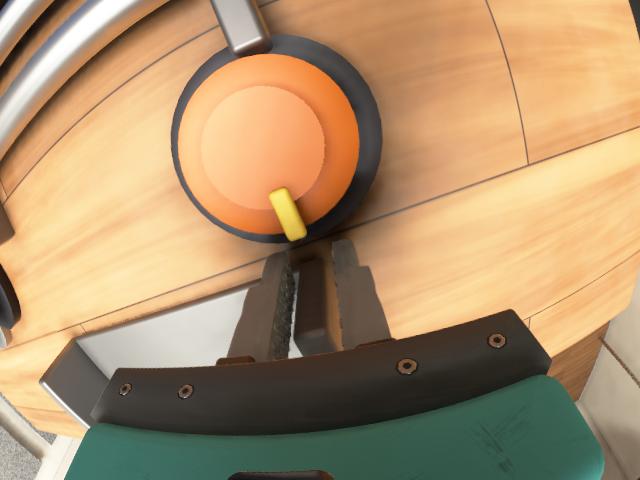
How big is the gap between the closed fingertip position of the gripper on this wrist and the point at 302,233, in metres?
0.039

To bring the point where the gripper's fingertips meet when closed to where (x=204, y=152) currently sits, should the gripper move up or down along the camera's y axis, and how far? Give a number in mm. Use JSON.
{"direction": "up", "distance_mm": 46}

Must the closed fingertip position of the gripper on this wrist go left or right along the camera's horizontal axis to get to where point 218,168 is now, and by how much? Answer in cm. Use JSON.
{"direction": "left", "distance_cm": 3.6}

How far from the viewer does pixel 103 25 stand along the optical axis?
0.083 m

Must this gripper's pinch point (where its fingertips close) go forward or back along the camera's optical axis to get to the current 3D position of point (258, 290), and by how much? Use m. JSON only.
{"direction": "back", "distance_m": 0.034}

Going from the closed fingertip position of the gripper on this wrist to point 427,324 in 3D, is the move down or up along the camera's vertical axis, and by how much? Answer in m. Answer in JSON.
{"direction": "down", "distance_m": 0.048}

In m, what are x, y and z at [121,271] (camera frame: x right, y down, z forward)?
(-0.139, 0.022, 0.176)

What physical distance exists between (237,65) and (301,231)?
0.232 feet

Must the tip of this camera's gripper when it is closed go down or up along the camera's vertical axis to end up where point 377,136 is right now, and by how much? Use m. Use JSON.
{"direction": "up", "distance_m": 0.060}

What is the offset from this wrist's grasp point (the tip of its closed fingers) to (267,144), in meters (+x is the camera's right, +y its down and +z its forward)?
(-0.016, -0.047, -0.047)

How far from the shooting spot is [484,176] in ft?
0.500

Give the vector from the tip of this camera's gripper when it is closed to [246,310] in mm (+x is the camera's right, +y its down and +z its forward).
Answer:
(-24, 15, -45)

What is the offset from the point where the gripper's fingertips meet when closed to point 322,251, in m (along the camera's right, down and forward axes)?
(0.005, -0.005, 0.019)

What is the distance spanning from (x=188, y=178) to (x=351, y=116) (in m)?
0.072

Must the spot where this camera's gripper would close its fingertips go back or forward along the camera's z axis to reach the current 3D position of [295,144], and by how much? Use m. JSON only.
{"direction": "back", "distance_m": 0.046}

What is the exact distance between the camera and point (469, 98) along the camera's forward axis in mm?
134

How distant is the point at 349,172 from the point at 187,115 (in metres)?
0.071

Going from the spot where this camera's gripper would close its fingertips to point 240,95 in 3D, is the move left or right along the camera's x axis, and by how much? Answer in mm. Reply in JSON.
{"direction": "left", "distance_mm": 26}

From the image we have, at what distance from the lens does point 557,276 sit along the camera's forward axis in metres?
0.184

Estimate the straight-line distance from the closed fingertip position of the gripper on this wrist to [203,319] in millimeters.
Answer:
89
